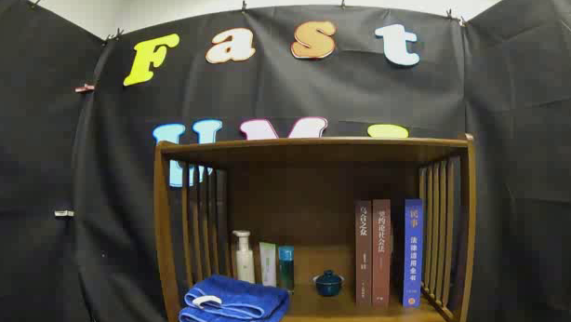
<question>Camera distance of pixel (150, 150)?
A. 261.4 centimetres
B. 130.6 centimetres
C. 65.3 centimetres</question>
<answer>B</answer>
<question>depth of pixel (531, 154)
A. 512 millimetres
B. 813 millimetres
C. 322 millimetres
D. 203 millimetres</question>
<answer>B</answer>
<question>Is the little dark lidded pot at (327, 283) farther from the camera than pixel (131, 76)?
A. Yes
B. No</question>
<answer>B</answer>
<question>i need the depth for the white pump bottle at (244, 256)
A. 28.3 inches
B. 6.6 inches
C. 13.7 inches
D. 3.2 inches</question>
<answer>A</answer>
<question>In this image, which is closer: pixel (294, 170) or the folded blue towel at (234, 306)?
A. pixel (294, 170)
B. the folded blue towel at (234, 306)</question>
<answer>B</answer>
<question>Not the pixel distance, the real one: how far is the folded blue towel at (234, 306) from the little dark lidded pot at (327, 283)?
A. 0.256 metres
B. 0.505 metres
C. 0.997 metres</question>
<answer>A</answer>
